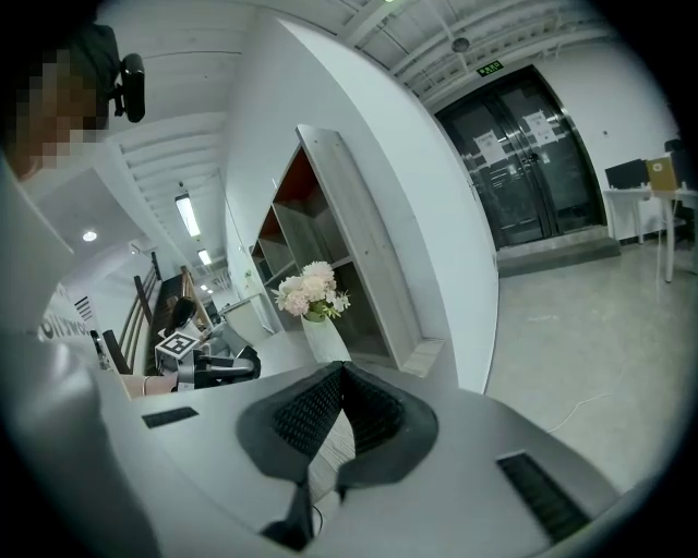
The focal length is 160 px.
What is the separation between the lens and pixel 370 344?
496mm

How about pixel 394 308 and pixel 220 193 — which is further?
pixel 220 193

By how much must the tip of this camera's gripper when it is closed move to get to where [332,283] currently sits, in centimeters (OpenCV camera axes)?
(-2.3, -4.7, 21.0)

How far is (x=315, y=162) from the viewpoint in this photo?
287mm

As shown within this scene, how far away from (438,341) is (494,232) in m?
2.69

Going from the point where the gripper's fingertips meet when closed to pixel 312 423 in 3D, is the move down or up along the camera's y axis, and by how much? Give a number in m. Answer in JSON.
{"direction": "down", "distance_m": 0.026}

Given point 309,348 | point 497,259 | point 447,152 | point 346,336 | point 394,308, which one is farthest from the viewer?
point 497,259

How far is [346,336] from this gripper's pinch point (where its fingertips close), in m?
0.48

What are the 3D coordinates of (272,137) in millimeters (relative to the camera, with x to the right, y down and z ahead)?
(-339, -645, 568)

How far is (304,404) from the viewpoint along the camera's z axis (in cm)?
7.2

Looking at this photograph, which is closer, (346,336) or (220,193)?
(346,336)

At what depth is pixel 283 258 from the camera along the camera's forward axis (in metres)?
0.77

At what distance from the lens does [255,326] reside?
1.51 m

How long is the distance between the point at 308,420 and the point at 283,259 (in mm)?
778

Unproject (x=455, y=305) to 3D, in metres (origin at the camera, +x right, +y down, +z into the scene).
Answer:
(0.301, 0.070, 0.411)

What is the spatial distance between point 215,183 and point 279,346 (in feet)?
8.41

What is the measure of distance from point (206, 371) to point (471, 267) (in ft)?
2.97

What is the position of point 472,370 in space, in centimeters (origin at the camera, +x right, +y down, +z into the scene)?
(48.3, 34.5, 50.0)

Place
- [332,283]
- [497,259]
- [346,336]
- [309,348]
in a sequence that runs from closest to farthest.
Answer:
1. [332,283]
2. [346,336]
3. [309,348]
4. [497,259]

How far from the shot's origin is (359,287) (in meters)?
0.53

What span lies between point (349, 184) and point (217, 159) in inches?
94.37

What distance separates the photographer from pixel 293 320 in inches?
40.77

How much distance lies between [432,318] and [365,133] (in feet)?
1.61

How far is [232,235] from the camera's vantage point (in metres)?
2.05

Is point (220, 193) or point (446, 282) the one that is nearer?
point (446, 282)

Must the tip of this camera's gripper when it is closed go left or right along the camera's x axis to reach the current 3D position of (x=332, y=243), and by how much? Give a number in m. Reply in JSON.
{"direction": "left", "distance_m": 0.045}

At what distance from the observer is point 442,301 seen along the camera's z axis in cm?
36.3
